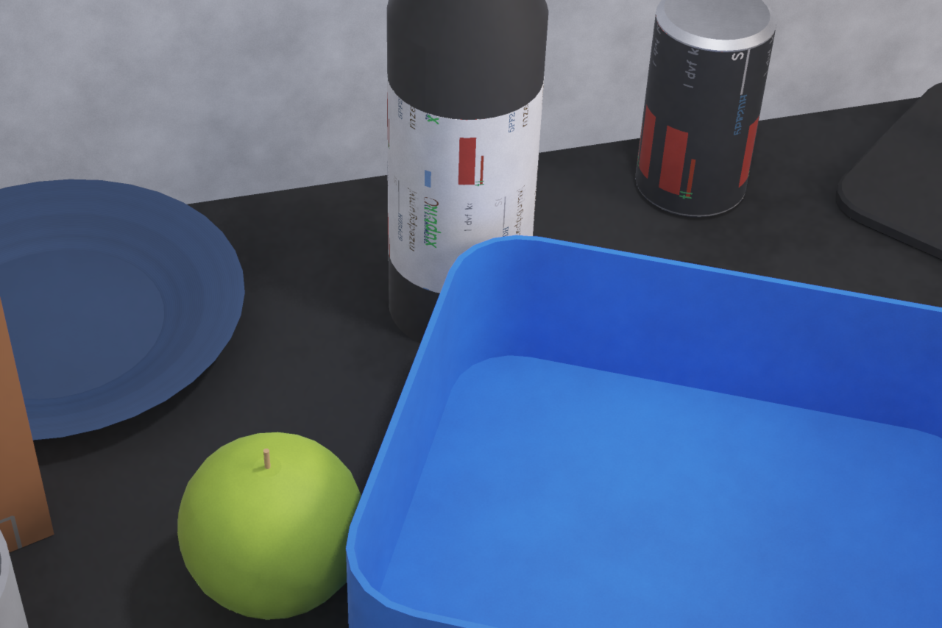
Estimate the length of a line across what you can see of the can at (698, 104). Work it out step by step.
Real span ≈ 6.4 cm
Opposite edges: (644, 98), (759, 112)
Span in the image = sqrt((759 - 644)^2 + (112 - 98)^2) = 116 px
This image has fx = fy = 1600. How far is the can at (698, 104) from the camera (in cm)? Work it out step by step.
Distance = focal length * real span / span in the image = 1600 * 6.4 / 116 = 88.3 cm
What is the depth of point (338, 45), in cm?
115.3
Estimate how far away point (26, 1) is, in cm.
106.3
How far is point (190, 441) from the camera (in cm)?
79.5
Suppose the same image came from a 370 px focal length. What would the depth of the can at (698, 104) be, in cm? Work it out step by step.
Distance = focal length * real span / span in the image = 370 * 6.4 / 116 = 20.4 cm
